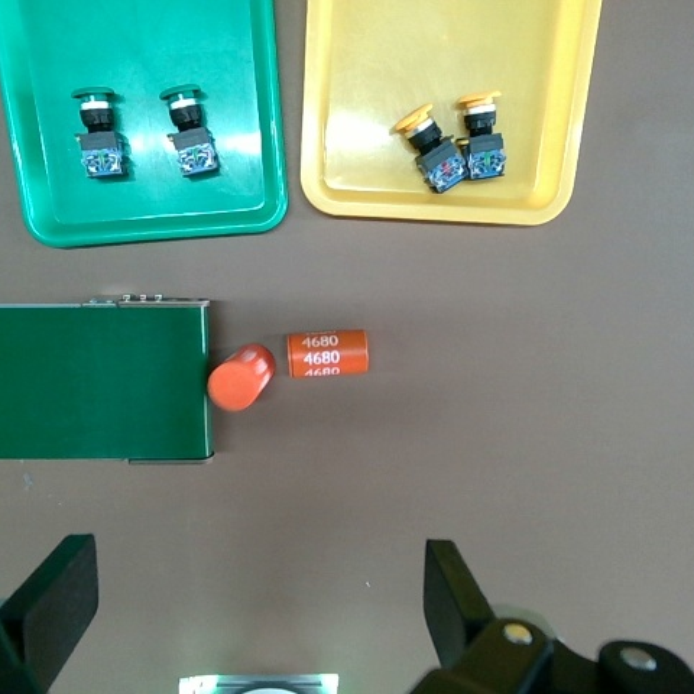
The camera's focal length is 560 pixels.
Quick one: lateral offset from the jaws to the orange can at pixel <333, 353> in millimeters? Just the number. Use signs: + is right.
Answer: 45
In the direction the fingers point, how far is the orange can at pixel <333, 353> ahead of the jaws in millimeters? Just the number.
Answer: 402
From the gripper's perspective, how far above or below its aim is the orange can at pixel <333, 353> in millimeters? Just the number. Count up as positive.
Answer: 9
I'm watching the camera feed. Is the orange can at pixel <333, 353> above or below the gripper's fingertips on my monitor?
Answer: above
